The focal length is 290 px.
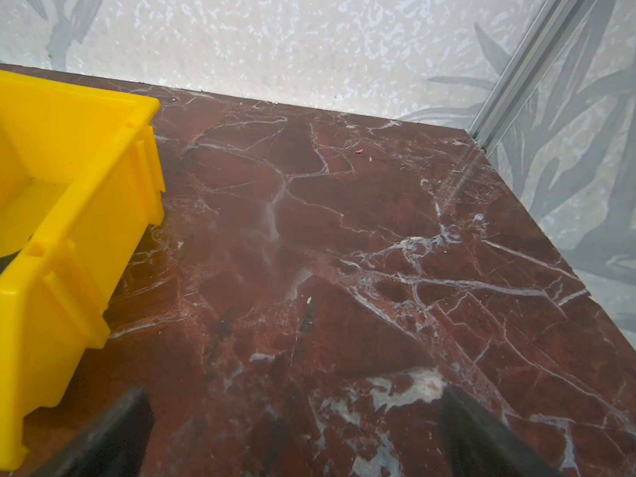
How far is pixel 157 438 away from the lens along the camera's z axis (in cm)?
13.7

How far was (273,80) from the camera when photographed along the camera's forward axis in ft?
1.316

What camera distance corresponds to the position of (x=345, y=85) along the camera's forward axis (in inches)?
16.46

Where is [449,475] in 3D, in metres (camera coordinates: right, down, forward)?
(0.066, 0.113, 0.158)

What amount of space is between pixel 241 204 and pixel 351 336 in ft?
0.445

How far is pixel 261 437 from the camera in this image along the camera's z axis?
14.8cm

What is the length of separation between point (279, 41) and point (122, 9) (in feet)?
0.620

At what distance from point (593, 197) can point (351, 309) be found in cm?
31.4

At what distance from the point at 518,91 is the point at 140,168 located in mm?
475

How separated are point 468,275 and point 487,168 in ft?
0.609

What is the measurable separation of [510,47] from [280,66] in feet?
1.011

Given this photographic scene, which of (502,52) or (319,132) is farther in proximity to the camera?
(502,52)

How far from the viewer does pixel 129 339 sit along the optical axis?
0.529ft

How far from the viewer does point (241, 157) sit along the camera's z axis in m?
0.292

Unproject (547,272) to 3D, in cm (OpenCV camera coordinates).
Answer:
(20.1, 2.8, 27.6)

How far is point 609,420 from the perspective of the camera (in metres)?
0.198

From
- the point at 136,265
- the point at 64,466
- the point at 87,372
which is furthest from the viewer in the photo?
the point at 136,265

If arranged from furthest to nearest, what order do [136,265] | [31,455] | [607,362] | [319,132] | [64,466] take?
[319,132], [607,362], [136,265], [31,455], [64,466]

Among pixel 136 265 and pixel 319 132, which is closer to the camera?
pixel 136 265

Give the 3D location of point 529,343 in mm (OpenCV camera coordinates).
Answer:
(148, 69, 222)

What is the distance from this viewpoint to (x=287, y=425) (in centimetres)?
15.4

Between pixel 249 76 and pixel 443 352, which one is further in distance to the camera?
pixel 249 76

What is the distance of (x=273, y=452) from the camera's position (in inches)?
5.74
